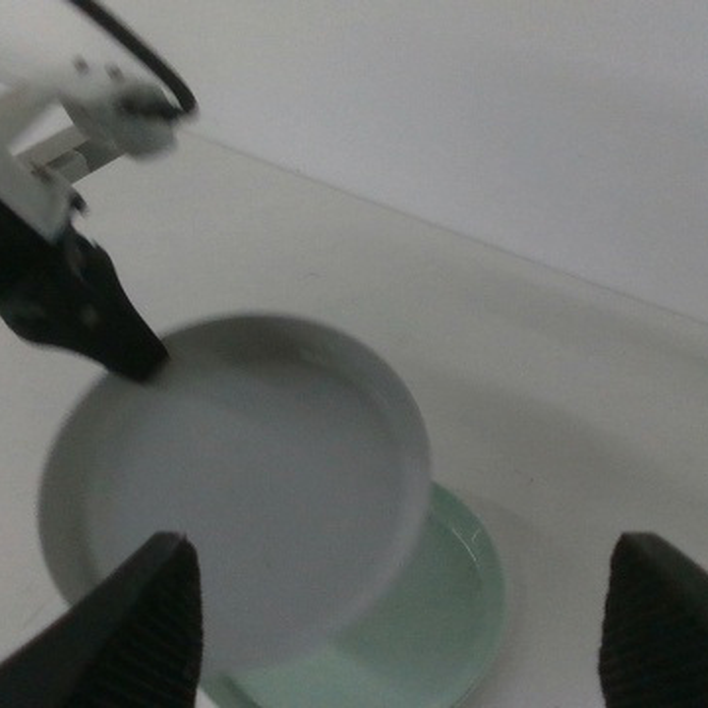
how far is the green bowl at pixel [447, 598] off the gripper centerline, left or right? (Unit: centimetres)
4.3 to the right

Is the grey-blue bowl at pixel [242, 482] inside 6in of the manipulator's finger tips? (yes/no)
no

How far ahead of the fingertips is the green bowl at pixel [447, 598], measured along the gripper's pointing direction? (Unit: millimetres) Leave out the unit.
330

